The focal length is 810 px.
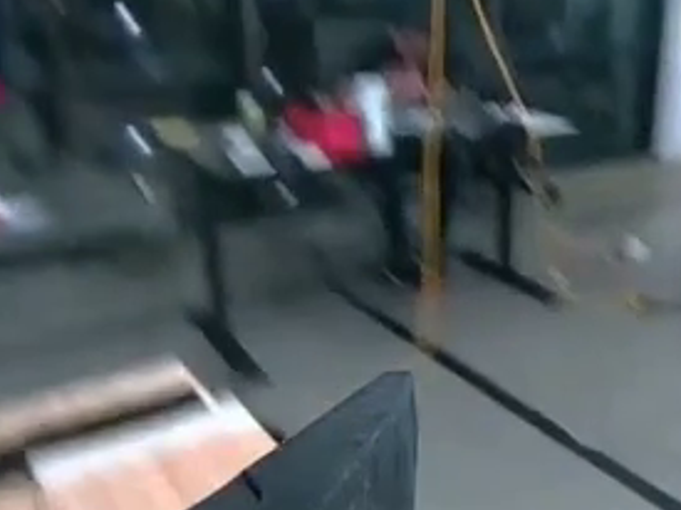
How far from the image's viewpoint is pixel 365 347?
3.038 meters

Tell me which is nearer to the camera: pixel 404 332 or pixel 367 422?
pixel 367 422

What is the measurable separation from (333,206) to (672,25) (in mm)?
2508

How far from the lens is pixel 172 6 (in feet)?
12.399

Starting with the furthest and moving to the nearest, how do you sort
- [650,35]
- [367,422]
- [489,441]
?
[650,35]
[489,441]
[367,422]

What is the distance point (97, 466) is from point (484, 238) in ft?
10.965

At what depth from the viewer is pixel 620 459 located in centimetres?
228.3

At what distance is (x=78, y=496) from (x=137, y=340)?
2393 mm

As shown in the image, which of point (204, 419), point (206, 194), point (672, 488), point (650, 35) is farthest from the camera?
point (650, 35)

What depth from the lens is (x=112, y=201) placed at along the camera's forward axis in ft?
5.172

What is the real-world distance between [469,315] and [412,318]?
0.761ft

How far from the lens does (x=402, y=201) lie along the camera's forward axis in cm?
355.9

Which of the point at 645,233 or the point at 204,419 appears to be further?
the point at 645,233

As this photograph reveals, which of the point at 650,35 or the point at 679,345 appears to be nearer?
the point at 679,345

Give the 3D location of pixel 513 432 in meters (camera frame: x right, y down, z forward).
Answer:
(0.543, 0.556, 2.456)

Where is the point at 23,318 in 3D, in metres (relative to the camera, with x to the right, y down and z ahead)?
(-1.148, 0.238, 3.310)

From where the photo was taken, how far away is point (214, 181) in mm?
2789

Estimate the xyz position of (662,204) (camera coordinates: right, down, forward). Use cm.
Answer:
(193.1, -31.0, 456.0)

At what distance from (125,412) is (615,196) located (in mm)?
4143

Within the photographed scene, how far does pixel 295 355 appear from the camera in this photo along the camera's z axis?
3004 mm

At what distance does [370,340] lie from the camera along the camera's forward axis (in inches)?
121.22

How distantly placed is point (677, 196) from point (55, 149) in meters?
3.898

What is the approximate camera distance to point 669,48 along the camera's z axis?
4813 mm
